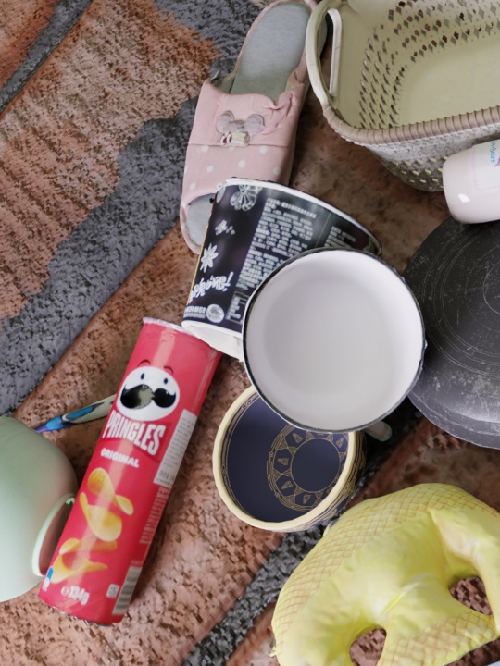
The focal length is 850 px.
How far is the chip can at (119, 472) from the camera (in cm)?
67.4
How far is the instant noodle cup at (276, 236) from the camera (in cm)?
63.5
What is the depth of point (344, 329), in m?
0.516
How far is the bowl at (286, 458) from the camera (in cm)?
61.5
